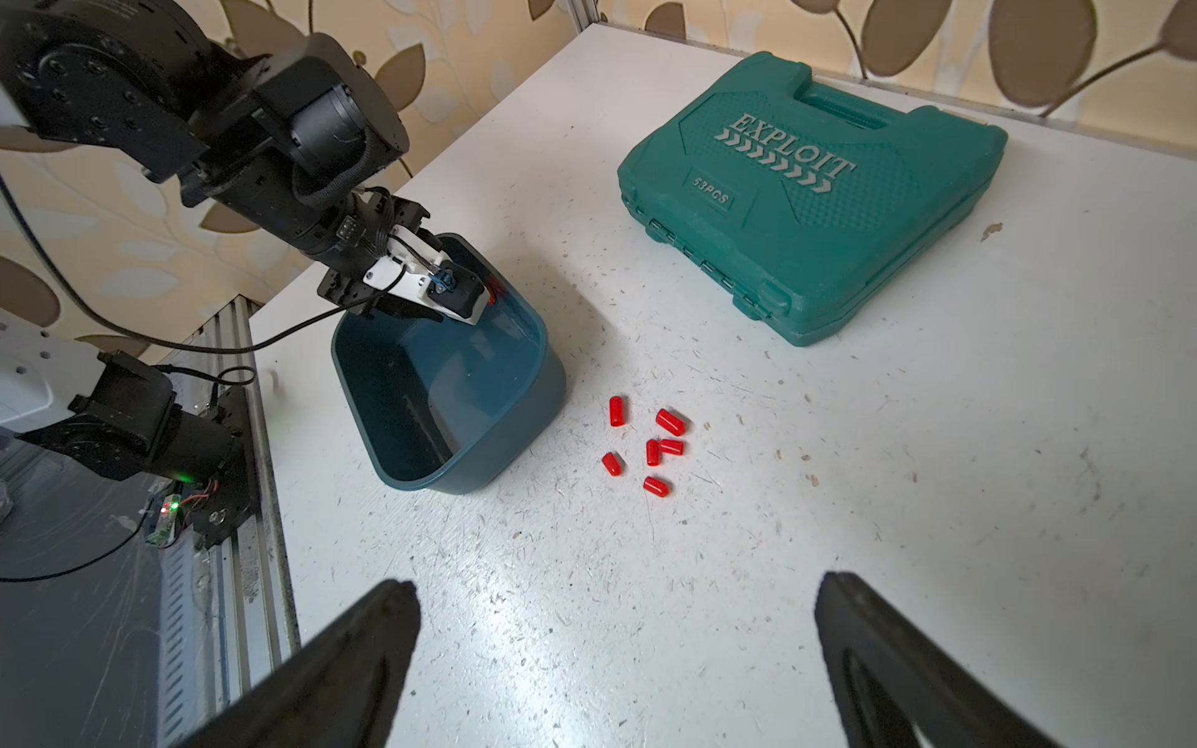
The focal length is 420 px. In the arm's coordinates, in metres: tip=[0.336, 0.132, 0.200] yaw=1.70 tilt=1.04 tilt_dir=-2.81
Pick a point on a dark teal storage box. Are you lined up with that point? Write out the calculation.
Dark teal storage box: at (455, 393)
Where the gripper would land if lowered vertically: (710, 627)
Error right in the picture ~ -0.224 m
Error up in the picture ~ 0.184 m
Picture right, in the arm's axes = (cos(yaw), sin(yaw)) = (cos(1.70), sin(1.70)) = (-0.129, 0.992)
Picture up, in the arm's axes = (-sin(yaw), cos(yaw)) = (-0.992, -0.129)
Move = error right * picture right + error up * picture up = -0.224 * (-0.129, 0.992) + 0.184 * (-0.992, -0.129) = (-0.154, -0.246) m
Goal = tip + move = (0.336, 0.132) + (-0.154, -0.246) = (0.182, -0.114) m
Distance to move = sqrt((-0.154)**2 + (-0.246)**2) = 0.290 m
Lined up (within 0.02 m)? 0.290 >= 0.02, so no
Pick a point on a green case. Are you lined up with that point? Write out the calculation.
Green case: at (800, 185)
Where the gripper would land if lowered vertically: (710, 627)
Error right in the picture ~ 0.103 m
Error up in the picture ~ 0.266 m
Picture right, in the arm's axes = (cos(yaw), sin(yaw)) = (cos(1.70), sin(1.70)) = (-0.129, 0.992)
Picture up, in the arm's axes = (-sin(yaw), cos(yaw)) = (-0.992, -0.129)
Move = error right * picture right + error up * picture up = 0.103 * (-0.129, 0.992) + 0.266 * (-0.992, -0.129) = (-0.277, 0.068) m
Goal = tip + move = (0.336, 0.132) + (-0.277, 0.068) = (0.059, 0.200) m
Distance to move = sqrt((-0.277)**2 + 0.068**2) = 0.285 m
Lined up (within 0.02 m)? 0.285 >= 0.02, so no
